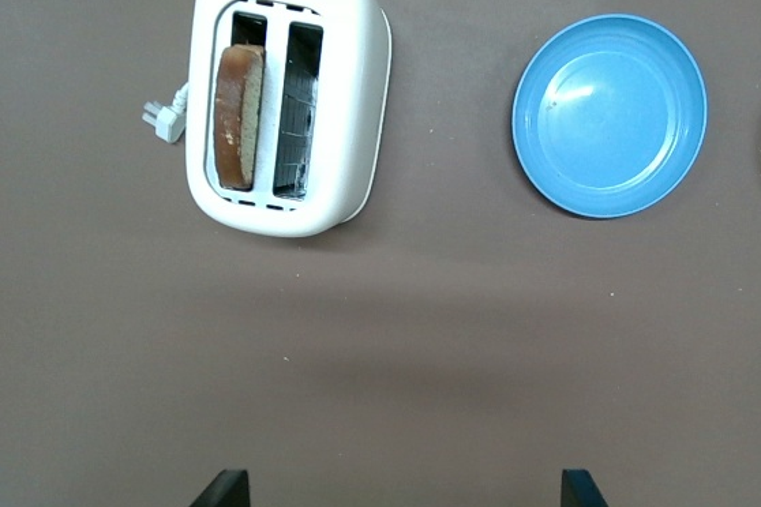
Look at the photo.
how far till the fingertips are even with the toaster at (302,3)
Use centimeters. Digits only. 23.9
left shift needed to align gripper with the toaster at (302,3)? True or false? True.
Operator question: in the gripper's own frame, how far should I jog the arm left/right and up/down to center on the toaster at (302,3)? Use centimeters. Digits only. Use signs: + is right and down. -9.1, -24.4
